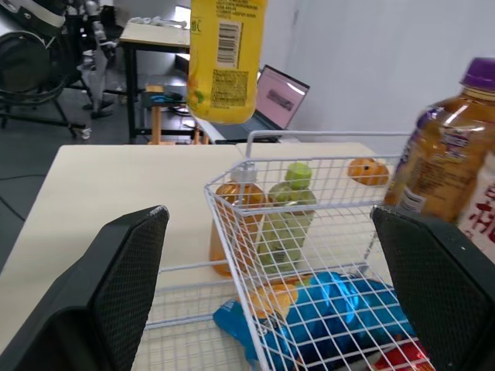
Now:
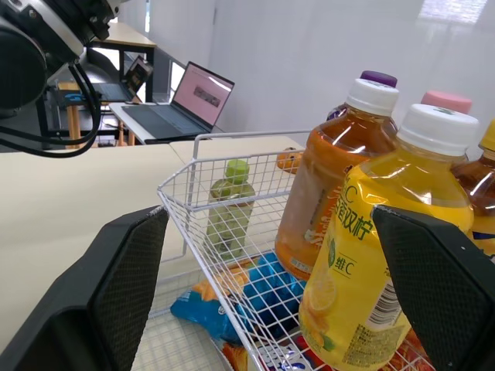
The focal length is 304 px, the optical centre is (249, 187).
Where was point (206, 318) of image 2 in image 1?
[245, 334]
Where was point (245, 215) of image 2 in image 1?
[302, 225]
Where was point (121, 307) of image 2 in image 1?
on the gripper
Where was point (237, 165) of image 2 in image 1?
[296, 168]
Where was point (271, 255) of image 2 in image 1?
[326, 275]
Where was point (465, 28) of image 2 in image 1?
out of view
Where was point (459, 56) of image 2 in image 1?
out of view
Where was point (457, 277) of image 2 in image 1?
on the gripper
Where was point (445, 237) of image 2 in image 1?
on the gripper
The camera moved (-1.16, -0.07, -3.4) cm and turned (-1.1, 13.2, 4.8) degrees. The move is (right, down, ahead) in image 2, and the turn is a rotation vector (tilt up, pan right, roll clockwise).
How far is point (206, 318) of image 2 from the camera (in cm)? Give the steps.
Same point in image 1: (245, 334)
Lens distortion: small
With the camera's turn undone = (245, 334) rotated by (1.1, -13.2, -4.8) degrees = (186, 333)
Shift in x = 186 - 206 = -20 px
Pixels from centre = 186 - 249 = -63 px
Depth = (focal length * move right - pixels from centre * move ahead) / shift = (304 * (-1.16) - (-63) * (-3.4)) / (-20) = (-352.64 - 214.2) / (-20) = -566.84 / (-20) = 28.3 cm
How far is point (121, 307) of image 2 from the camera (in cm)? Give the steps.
Same point in image 1: it moves with the camera, so can't triangulate
Depth by eye: about 6.6 cm
